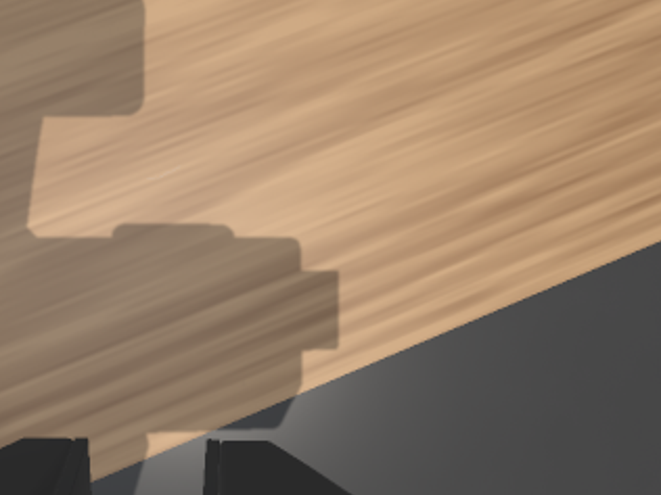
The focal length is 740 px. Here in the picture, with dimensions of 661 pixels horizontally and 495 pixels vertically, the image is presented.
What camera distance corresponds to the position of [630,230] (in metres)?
0.263

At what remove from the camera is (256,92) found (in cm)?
22.9

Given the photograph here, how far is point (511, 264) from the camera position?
253 millimetres

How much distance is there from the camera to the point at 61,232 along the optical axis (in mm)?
216

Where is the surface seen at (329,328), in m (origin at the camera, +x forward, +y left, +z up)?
(0.238, 0.001, -0.026)

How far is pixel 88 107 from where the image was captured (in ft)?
0.712

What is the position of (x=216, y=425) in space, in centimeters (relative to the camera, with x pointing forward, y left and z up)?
(23.0, 3.6, -5.7)

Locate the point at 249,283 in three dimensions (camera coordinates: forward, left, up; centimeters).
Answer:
(23.1, 2.6, -1.1)

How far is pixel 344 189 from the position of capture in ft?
0.780

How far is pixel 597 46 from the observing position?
257 millimetres

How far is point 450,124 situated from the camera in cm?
24.6

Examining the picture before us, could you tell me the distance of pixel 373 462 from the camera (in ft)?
0.802
